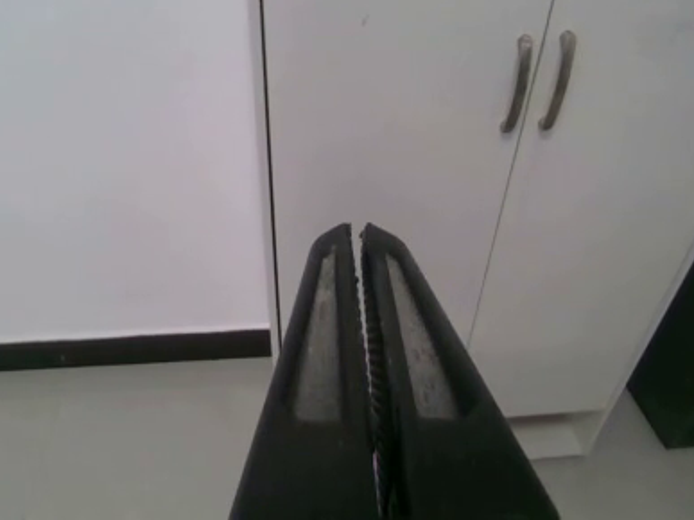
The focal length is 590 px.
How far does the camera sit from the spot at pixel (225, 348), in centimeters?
101.7 cm.
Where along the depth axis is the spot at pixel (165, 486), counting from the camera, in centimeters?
85.8 cm.
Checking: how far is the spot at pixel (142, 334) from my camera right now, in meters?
0.977 m.
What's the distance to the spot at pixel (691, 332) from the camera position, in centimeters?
86.3 cm.
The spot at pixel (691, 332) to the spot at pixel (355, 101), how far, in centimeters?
65.4 cm.
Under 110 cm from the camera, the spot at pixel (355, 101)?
Yep.
